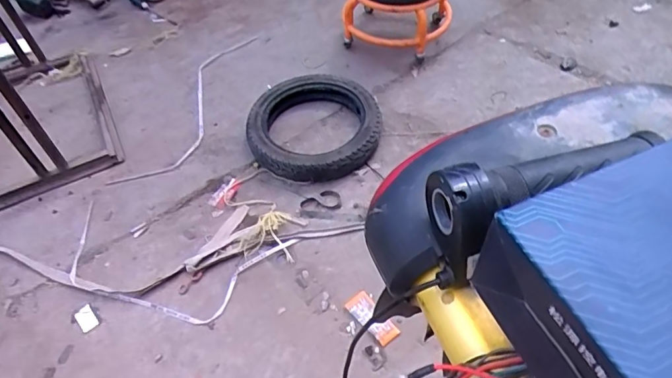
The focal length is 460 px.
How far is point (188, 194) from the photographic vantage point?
1.091 meters

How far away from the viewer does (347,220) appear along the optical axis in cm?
103.5

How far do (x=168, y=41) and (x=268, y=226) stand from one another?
0.726 meters

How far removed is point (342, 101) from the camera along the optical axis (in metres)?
1.232

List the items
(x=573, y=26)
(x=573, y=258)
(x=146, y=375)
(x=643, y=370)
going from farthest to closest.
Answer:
(x=573, y=26) > (x=146, y=375) > (x=573, y=258) > (x=643, y=370)

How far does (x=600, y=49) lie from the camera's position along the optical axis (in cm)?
135.5

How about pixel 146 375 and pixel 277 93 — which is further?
pixel 277 93

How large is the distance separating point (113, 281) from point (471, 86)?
3.453 feet

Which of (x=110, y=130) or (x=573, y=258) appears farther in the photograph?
(x=110, y=130)

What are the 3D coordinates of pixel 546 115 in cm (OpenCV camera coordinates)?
(15.4, -5.4, 33.9)

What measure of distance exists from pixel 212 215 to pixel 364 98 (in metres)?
0.478

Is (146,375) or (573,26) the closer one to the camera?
(146,375)

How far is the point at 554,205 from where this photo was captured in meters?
0.177

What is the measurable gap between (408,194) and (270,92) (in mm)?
985

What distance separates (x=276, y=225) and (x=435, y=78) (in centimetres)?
65.5

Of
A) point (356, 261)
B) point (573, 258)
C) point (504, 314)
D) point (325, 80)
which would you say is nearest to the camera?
point (573, 258)

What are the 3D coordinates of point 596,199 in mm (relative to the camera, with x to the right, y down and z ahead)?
(99, 4, 177)

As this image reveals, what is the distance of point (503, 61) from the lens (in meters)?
1.384

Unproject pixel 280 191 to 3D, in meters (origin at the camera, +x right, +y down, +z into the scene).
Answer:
(-0.131, 0.007, 1.092)

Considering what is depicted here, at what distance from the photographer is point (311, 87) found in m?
1.227

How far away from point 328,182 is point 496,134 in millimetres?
770

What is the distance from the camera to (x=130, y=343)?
870 mm

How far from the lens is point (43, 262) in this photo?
38.34 inches
